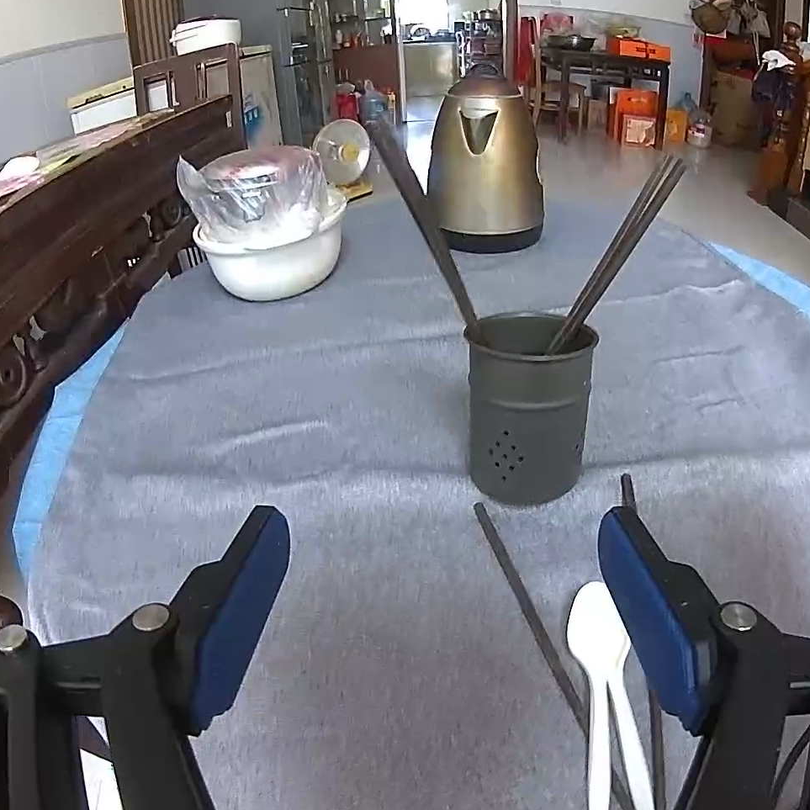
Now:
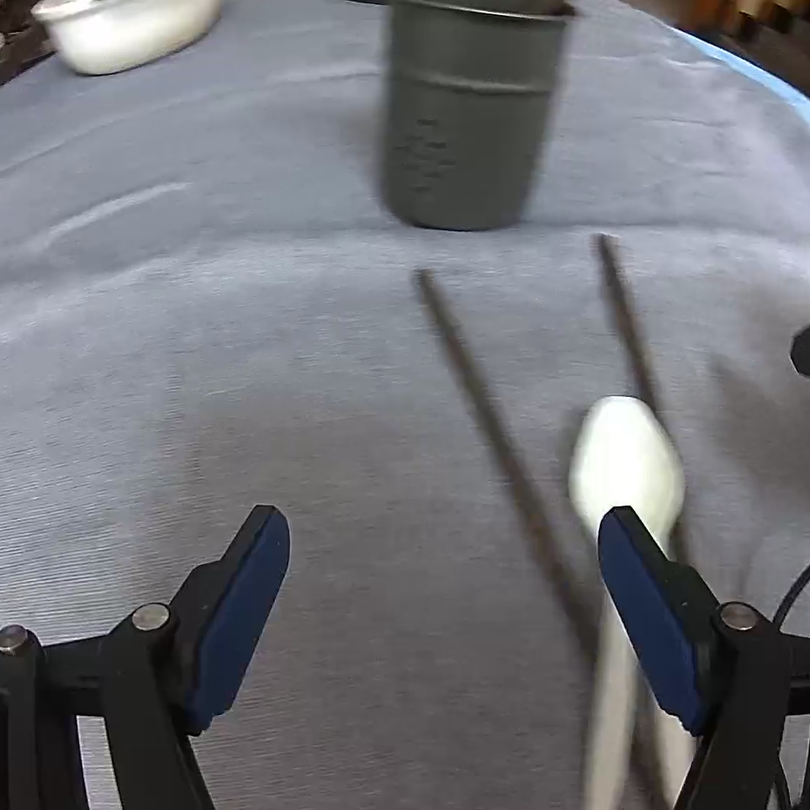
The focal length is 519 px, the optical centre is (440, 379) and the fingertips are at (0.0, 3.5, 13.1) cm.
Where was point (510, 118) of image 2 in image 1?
[555, 424]
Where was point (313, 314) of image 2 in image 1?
[415, 527]
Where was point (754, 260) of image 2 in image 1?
[730, 476]
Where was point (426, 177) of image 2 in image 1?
[505, 470]
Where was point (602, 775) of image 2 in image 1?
[595, 793]
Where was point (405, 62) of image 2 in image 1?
[480, 389]
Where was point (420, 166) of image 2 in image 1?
[500, 462]
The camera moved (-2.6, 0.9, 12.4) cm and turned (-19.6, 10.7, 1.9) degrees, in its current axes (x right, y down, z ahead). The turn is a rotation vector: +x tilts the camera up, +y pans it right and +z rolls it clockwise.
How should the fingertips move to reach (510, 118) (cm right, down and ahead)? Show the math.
Match in image 1: (555, 424)
Lens distortion: too large to triangulate
Estimated depth ≈ 17.2 cm
Right of the camera ≈ 2.6 cm
Down from the camera ≈ -9.6 cm
Offset = (right, down, depth) - fingertips = (2.6, -9.6, 17.2) - (0.0, 3.5, 13.1) = (2.6, -13.1, 4.1) cm
Between the fingers? no
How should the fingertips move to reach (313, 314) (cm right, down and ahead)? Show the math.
Match in image 1: (415, 527)
Lens distortion: too large to triangulate
Estimated depth ≈ 18.8 cm
Right of the camera = (x - centre x) · depth / focal length = (313 - 440) · 18.8 / 519 = -4.6 cm
Down from the camera = (y - centre y) · depth / focal length = (314 - 379) · 18.8 / 519 = -2.4 cm
Offset = (right, down, depth) - fingertips = (-4.6, -2.4, 18.8) - (0.0, 3.5, 13.1) = (-4.6, -5.9, 5.7) cm
Between the fingers? no
